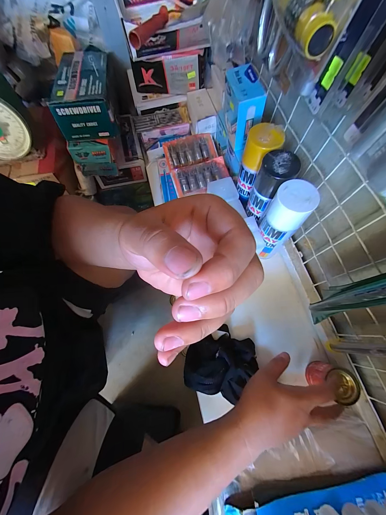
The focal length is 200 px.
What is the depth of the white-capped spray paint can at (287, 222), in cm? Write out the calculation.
Edge pixels: (317, 189), (259, 257)
True size ≈ 17.5 cm
Size in the image = √((317 - 259)² + (257 - 189)²) = 89 px
Depth = focal length · true size / size in the image = 200 · 17.5 / 89 = 39.3 cm
